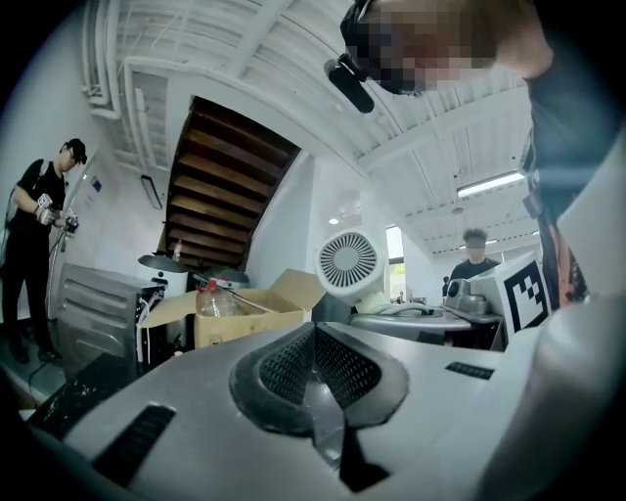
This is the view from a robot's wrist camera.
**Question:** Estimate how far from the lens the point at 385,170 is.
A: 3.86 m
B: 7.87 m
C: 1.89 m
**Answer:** C

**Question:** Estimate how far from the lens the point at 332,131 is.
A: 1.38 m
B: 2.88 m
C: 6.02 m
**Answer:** A

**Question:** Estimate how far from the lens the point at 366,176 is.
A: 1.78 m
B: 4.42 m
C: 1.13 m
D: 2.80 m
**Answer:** A

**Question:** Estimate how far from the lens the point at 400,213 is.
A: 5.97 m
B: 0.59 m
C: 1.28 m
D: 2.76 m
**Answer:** D

